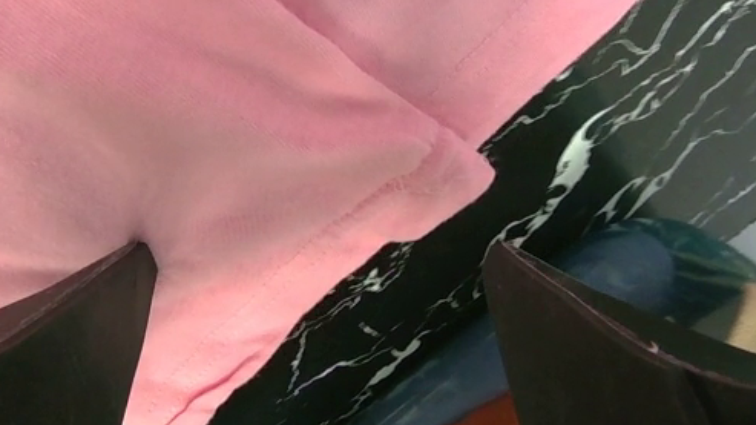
The pink cloth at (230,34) lies roughly 58 mm from the fingertips.
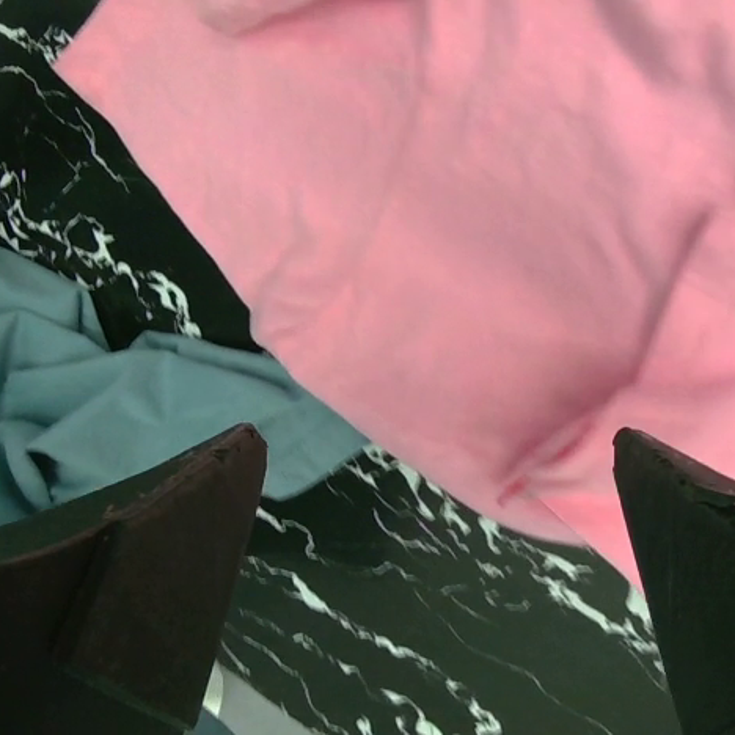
The pink t-shirt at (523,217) lies roughly 129 mm from the fingertips.
